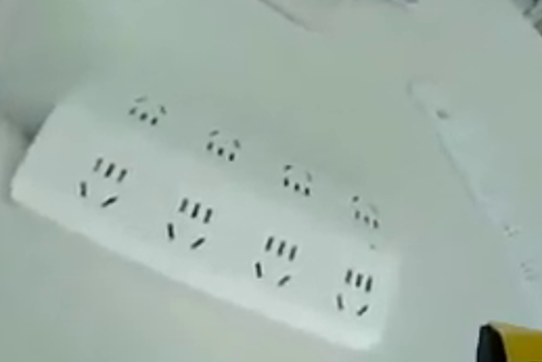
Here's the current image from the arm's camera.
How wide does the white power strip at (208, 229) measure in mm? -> Maybe 72 mm.
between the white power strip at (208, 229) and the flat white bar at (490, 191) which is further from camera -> The flat white bar sits farther back.
